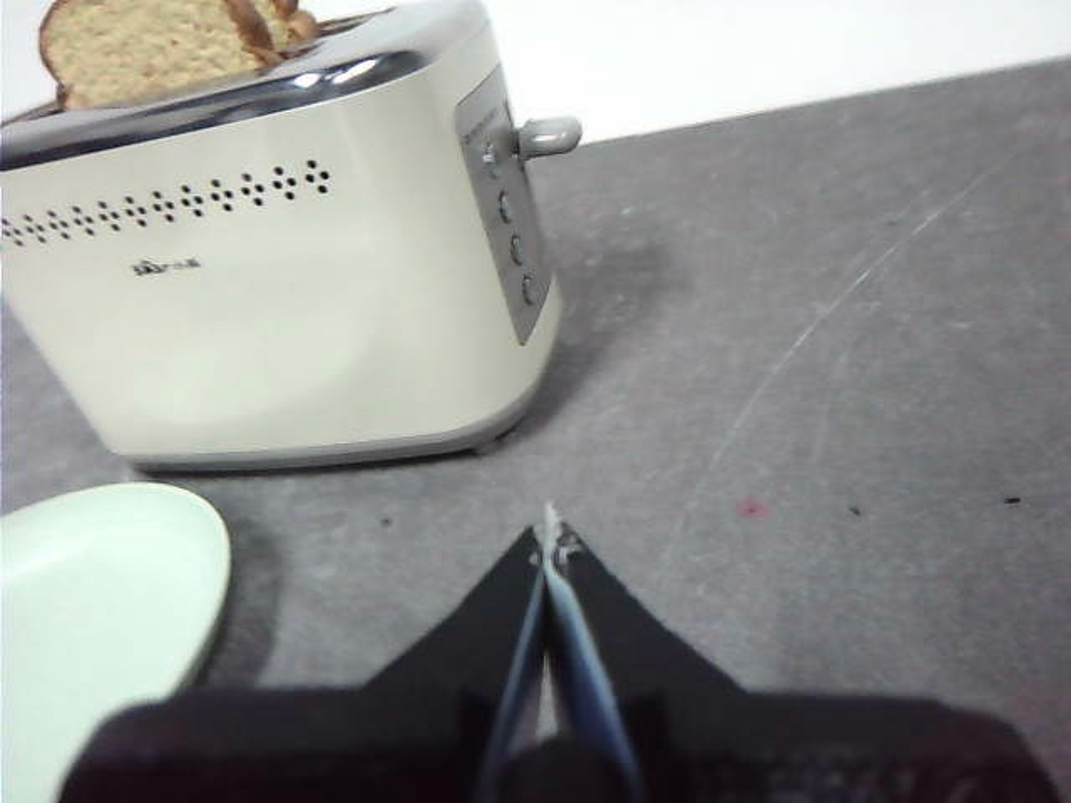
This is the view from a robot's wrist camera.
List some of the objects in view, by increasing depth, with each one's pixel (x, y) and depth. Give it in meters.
1. cream toaster: [328, 253]; 0.301 m
2. light green plate: [112, 596]; 0.329 m
3. bread slice: [99, 52]; 0.352 m

